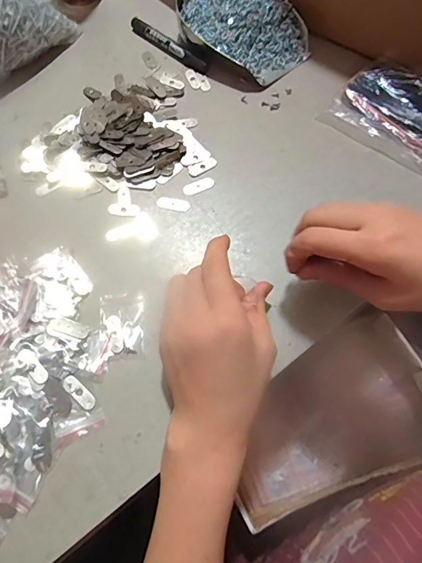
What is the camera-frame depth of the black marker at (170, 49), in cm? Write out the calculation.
Edges: (131, 21), (207, 71)
True span across the line of sight: about 11.8 cm
Span in pixels = sqrt((207 - 131)^2 + (71 - 21)^2) = 91 px
Focal length: about 410 px
Depth = focal length * true span / span in pixels = 410 * 11.8 / 91 = 53.2 cm
